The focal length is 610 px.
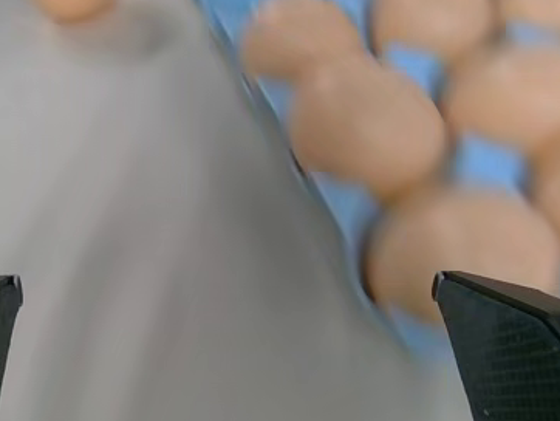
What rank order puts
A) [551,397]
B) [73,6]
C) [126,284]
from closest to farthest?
[551,397]
[126,284]
[73,6]

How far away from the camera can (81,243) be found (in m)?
0.190

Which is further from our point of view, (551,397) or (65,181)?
(65,181)

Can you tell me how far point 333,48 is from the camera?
218 millimetres

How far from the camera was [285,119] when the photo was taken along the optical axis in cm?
19.5

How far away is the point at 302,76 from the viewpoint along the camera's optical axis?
195 millimetres

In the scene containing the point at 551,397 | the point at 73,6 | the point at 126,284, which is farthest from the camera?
the point at 73,6

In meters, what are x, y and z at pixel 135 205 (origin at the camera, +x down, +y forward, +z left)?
(-0.002, 0.204, 0.049)

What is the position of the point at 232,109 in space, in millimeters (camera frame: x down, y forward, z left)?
(-41, 250, 20)

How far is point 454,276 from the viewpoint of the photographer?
105mm

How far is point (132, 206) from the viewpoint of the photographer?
0.667 feet

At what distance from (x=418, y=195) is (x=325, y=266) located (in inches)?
1.54

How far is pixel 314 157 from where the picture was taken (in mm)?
185

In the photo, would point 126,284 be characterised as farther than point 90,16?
No

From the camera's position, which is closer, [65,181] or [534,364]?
[534,364]

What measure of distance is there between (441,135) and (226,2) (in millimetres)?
115

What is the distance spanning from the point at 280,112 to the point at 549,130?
79 mm

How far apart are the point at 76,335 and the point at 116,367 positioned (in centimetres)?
1.6

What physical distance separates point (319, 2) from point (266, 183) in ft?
0.217

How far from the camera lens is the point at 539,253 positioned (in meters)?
0.155

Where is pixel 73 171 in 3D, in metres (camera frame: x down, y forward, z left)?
(-0.014, 0.214, 0.074)

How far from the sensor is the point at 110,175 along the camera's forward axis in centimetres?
21.4

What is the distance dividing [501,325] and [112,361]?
0.358ft
